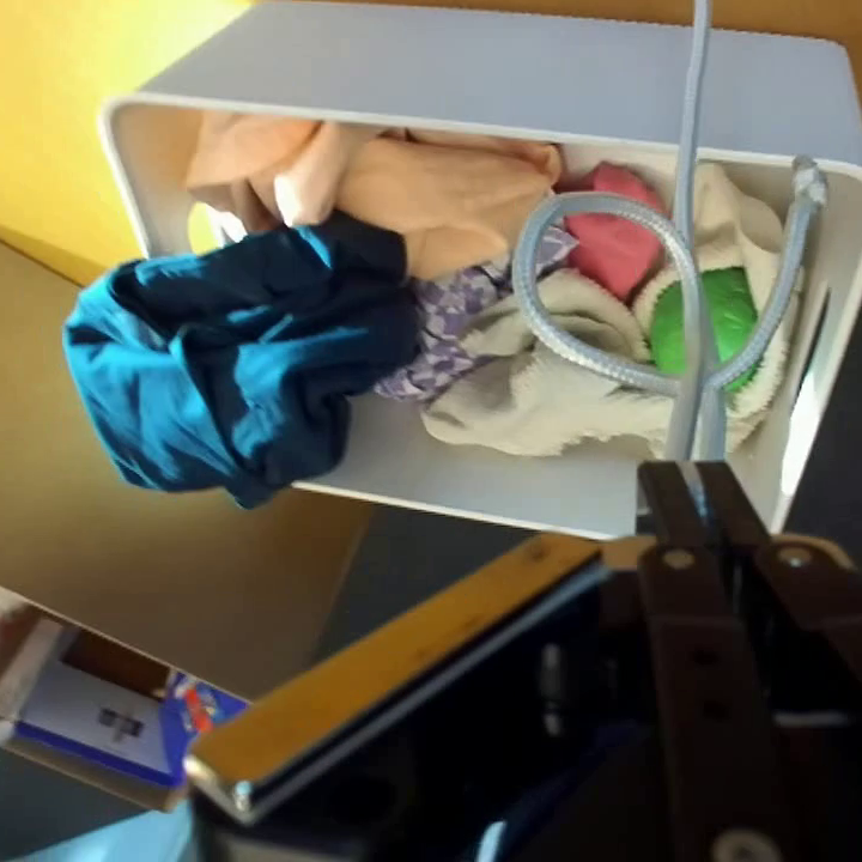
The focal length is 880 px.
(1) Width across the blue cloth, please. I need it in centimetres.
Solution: Edge to edge, the blue cloth spans 20.0cm.
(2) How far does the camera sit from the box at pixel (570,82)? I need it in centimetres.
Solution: The box at pixel (570,82) sits 43.8cm from the camera.
